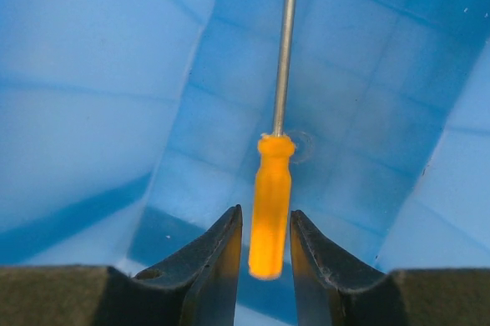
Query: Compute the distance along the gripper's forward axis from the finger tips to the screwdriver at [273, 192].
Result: 0.7 centimeters along the approach axis.
